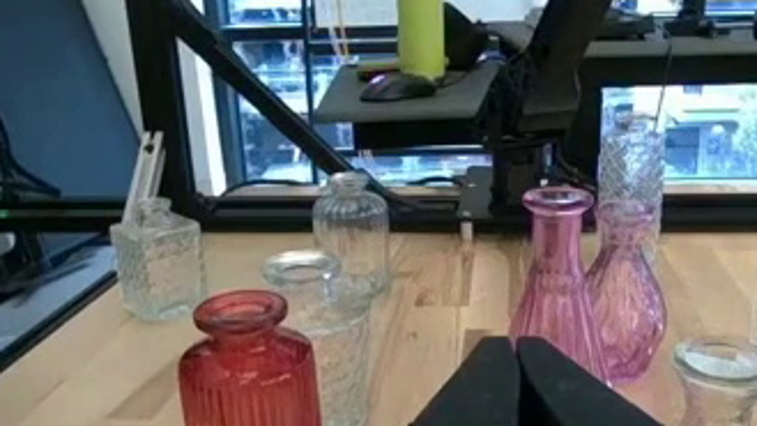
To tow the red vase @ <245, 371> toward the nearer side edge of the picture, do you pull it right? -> no
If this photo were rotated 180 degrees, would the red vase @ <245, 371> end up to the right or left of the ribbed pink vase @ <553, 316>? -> right
